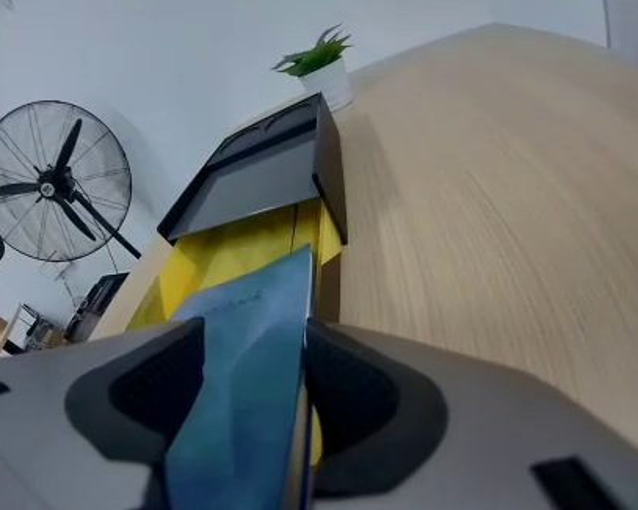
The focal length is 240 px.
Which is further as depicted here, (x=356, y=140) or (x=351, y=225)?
(x=356, y=140)

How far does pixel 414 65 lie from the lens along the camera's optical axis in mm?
458

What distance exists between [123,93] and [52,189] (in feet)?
1.719

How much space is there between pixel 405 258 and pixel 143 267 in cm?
40.6

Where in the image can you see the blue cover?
[240,402]

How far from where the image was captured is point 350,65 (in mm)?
618

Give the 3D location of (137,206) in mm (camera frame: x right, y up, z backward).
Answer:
(-1063, 252, -1111)

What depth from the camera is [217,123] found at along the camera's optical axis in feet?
2.497

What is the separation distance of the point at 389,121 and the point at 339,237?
24.2 centimetres

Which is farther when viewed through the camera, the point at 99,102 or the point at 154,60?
the point at 99,102

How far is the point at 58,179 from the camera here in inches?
23.07

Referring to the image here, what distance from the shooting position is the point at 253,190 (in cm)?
23.6

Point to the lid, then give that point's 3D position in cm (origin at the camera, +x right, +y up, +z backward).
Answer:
(257, 173), at (-7.0, 9.5, -26.0)

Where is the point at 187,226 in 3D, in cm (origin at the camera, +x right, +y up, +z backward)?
(-14.8, 2.8, -24.1)

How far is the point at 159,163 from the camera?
0.899 m

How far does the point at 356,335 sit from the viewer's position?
0.300ft

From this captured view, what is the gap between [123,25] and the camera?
0.402 meters

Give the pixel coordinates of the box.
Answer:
[228, 253]

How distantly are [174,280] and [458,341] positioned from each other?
0.269 meters

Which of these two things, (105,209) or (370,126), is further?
(105,209)
